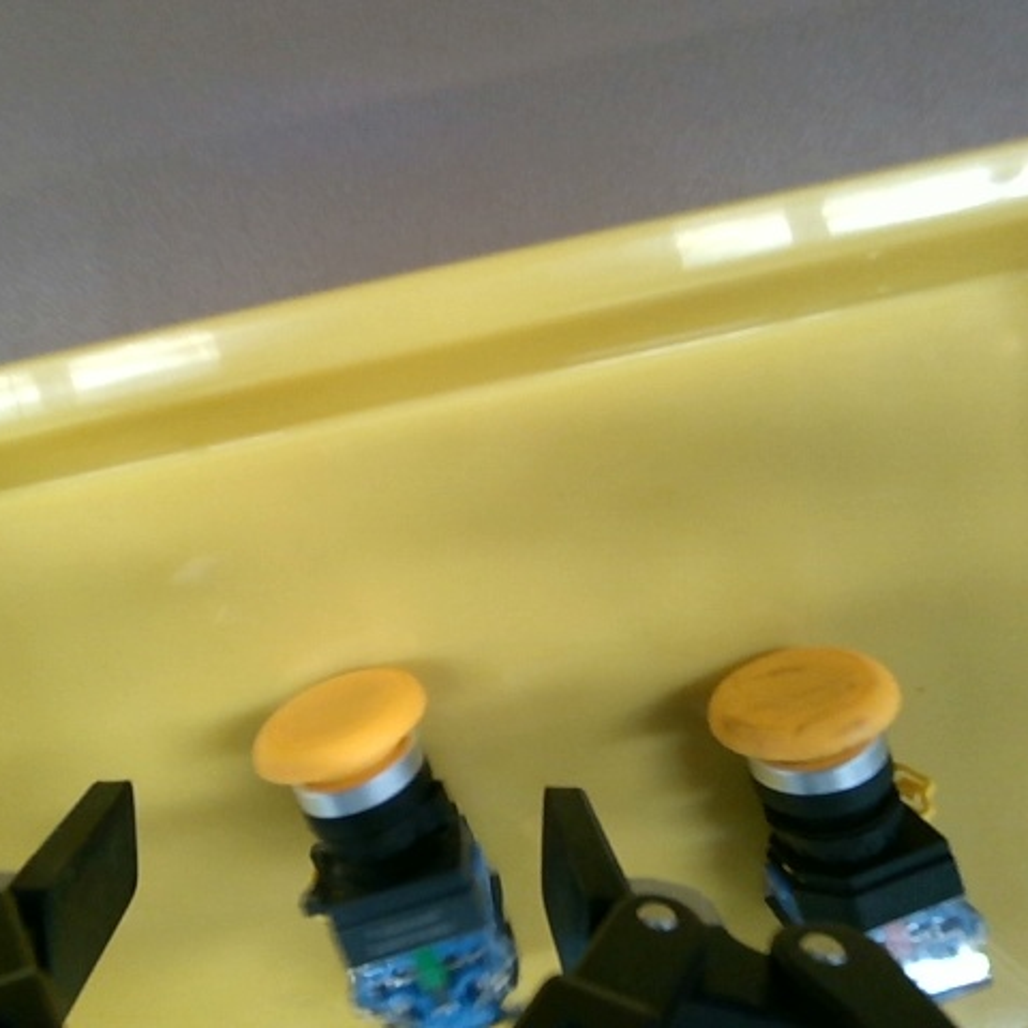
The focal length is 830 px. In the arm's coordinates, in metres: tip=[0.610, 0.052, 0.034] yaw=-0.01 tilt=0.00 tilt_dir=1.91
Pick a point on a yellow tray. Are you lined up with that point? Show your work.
Yellow tray: pixel (352, 517)
Going straight down, the gripper lands at: (349, 798)
Gap right in the picture: about 0.000 m
Gap up in the picture: about 0.056 m
Picture right, in the arm's axes = (cos(yaw), sin(yaw)) = (cos(-0.01), sin(-0.01)) = (1.000, -0.010)
Picture up, in the arm's axes = (-sin(yaw), cos(yaw)) = (0.010, 1.000)
Move = gap right * picture right + gap up * picture up = 0.000 * (1.000, -0.010) + 0.056 * (0.010, 1.000) = (0.001, 0.056) m
Target = tip + move = (0.610, 0.052) + (0.001, 0.056) = (0.611, 0.108) m
Length of the move = sqrt(0.001^2 + 0.056^2) = 0.056 m
Lined up (within 0.02 m)? 0.056 >= 0.02, so no
